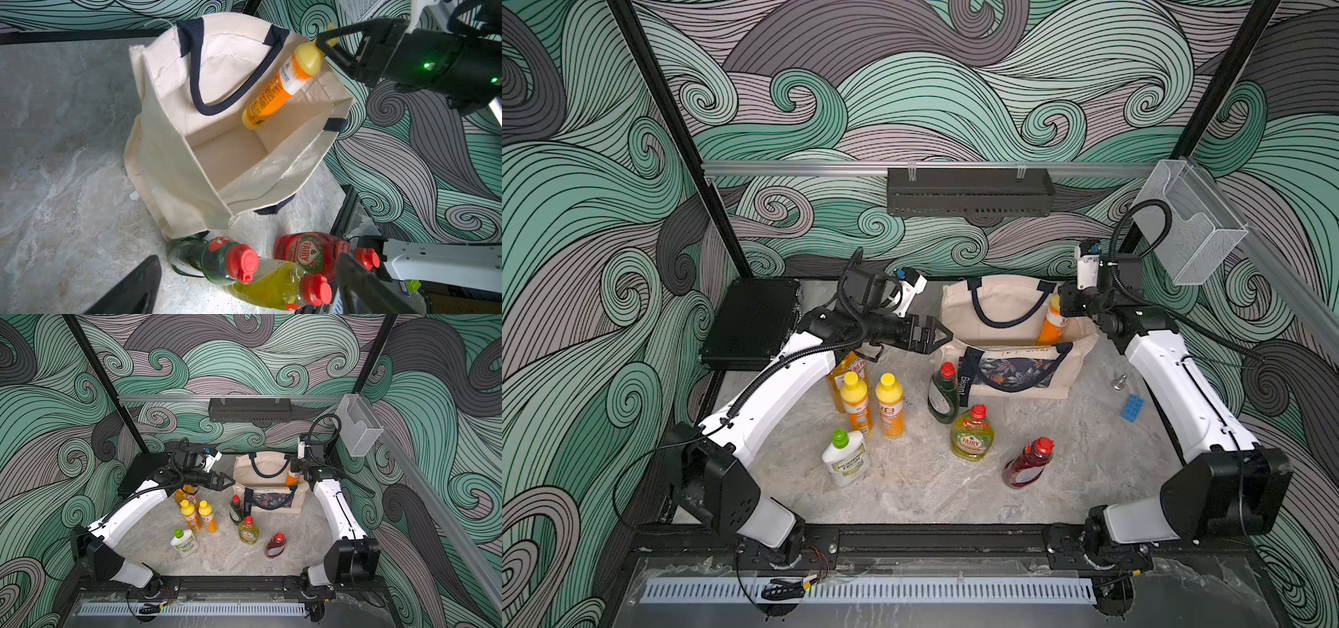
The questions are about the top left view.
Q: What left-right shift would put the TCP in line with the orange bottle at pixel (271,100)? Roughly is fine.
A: Right by 2 in
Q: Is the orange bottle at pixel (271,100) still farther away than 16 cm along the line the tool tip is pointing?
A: Yes
